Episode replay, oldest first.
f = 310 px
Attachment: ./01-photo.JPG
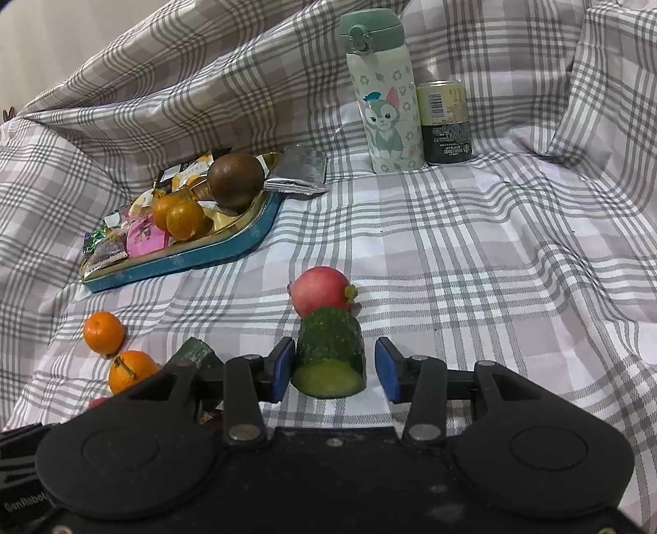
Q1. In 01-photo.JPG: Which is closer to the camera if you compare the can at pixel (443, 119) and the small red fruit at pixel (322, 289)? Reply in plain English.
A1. The nearer one is the small red fruit.

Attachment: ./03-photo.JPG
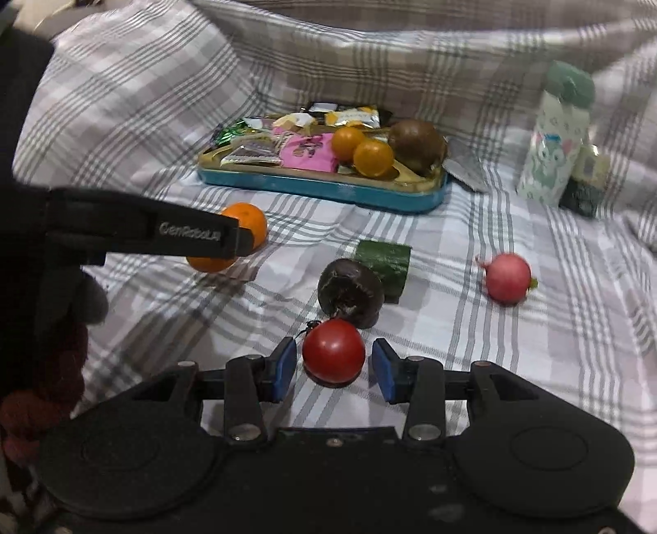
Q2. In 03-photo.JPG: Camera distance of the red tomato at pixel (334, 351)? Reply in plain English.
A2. Somewhere near 5.0 in.

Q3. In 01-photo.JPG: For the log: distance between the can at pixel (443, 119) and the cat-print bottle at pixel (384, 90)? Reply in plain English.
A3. That's roughly 2.9 in.

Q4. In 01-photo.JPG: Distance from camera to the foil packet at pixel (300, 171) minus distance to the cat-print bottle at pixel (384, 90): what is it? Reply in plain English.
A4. by 3.0 in

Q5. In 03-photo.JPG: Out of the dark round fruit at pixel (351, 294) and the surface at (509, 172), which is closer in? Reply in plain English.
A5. The dark round fruit at pixel (351, 294) is closest.

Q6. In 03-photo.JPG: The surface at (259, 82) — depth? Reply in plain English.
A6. 17.4 in or so.

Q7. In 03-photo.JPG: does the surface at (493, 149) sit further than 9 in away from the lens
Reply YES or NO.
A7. YES

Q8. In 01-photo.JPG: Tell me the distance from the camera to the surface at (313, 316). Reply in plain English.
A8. The surface at (313, 316) sits about 5.7 in away.

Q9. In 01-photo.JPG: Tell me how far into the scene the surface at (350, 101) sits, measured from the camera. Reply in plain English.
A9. Approximately 13.5 in.

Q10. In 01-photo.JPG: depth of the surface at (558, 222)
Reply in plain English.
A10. 7.5 in, roughly.

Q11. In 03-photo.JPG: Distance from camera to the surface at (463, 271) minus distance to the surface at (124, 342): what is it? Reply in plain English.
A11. by 2.2 in

